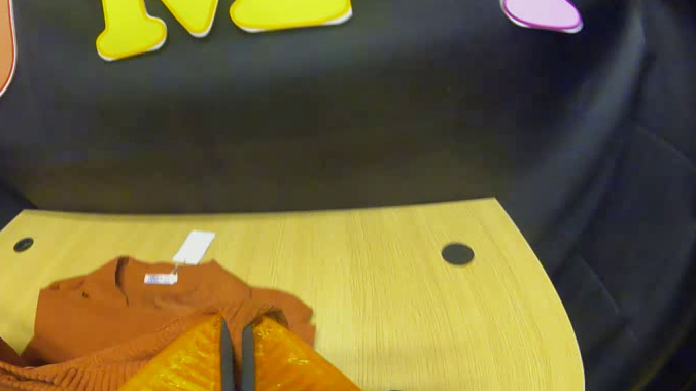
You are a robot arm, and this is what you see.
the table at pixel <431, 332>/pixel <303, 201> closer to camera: table at pixel <431, 332>
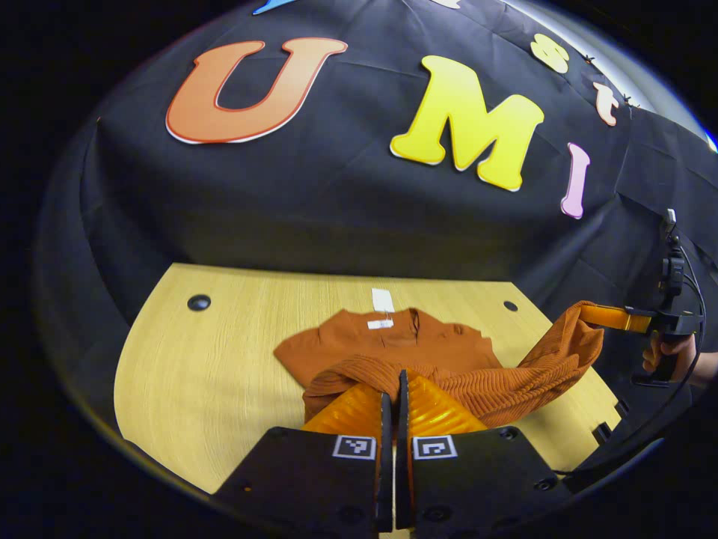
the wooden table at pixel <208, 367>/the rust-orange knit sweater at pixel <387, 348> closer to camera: wooden table
